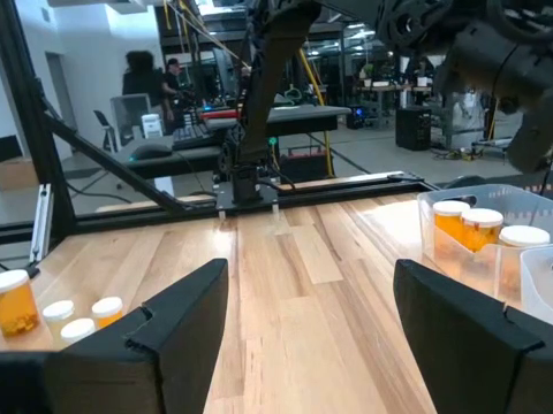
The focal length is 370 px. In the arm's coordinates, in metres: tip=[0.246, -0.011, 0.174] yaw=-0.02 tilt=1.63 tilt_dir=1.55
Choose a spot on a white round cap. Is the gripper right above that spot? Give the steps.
White round cap: at (2, 282)
Spot straight below the gripper: below the picture
Gap right in the picture: about -0.335 m
Gap up in the picture: about 0.267 m
Picture right, in the arm's axes = (cos(yaw), sin(yaw)) = (cos(-0.02), sin(-0.02)) = (1.000, -0.020)
Picture up, in the arm's axes = (-sin(yaw), cos(yaw)) = (0.020, 1.000)
Move = gap right * picture right + gap up * picture up = -0.335 * (1.000, -0.020) + 0.267 * (0.020, 1.000) = (-0.330, 0.274) m
New position = tip + move = (0.246, -0.011) + (-0.330, 0.274) = (-0.084, 0.263) m
Length of the move = sqrt((-0.330)^2 + 0.274^2) = 0.429 m
Lined up (within 0.02 m)? 0.429 >= 0.02, so no
